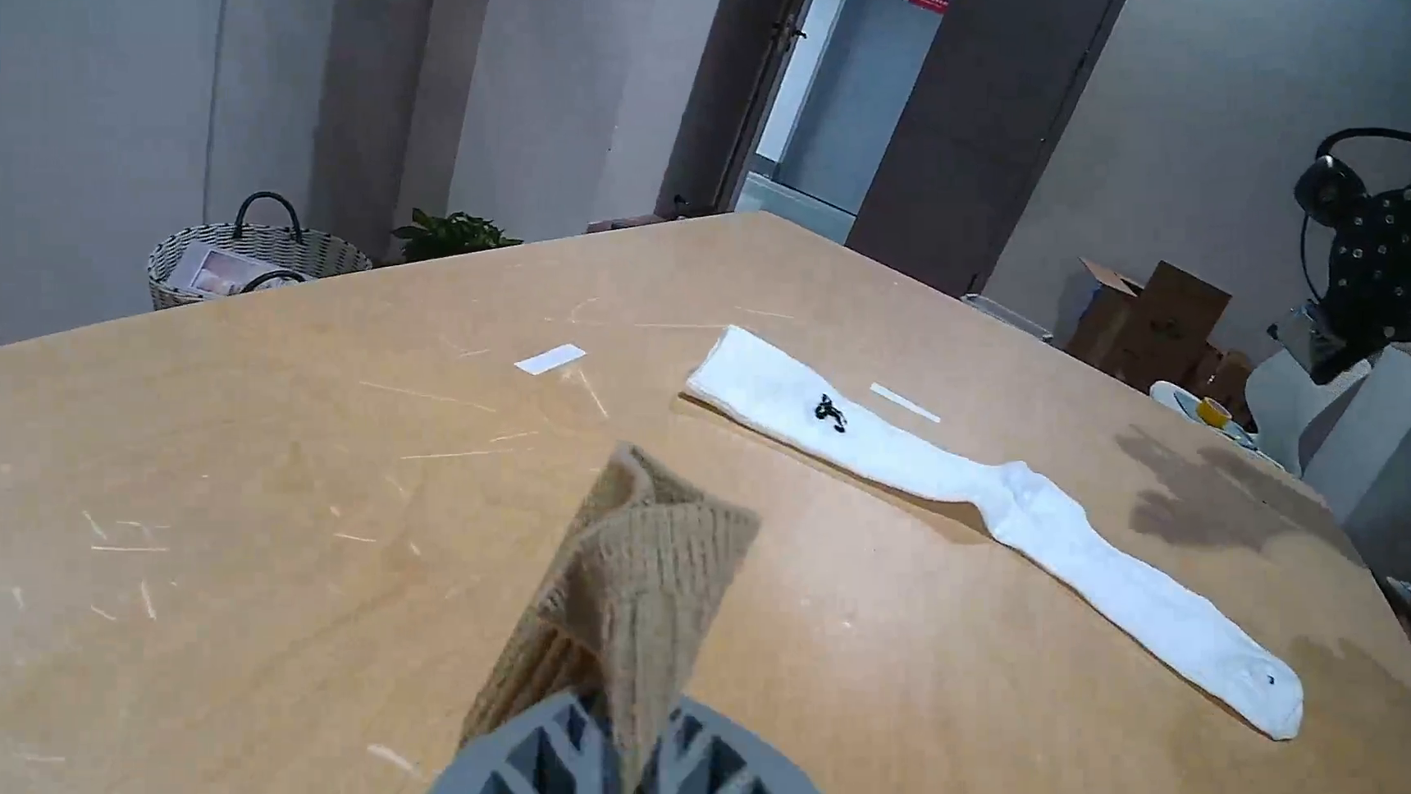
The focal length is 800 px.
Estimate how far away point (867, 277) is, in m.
0.716
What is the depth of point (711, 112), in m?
4.037
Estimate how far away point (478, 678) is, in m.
0.194
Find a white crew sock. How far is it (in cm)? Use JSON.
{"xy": [1070, 542], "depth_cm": 36.1}
